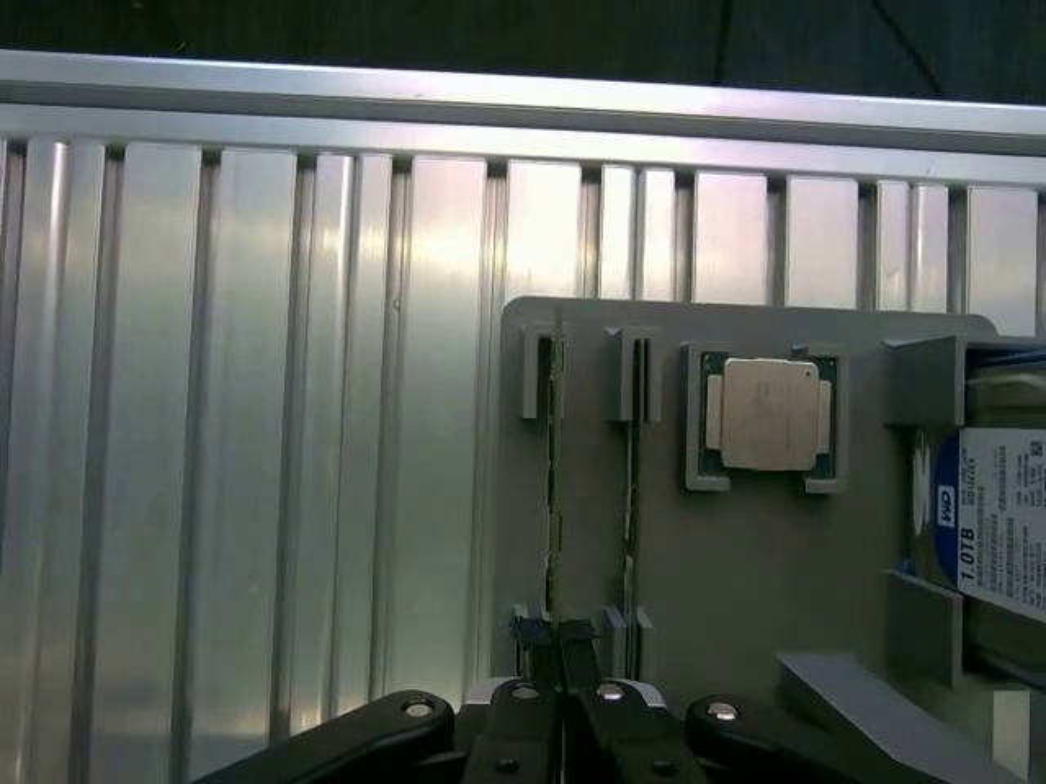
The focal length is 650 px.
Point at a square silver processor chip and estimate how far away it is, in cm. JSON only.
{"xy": [772, 425], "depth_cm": 24.8}
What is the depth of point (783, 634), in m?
0.26
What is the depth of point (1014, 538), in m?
0.21
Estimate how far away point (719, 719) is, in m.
0.10
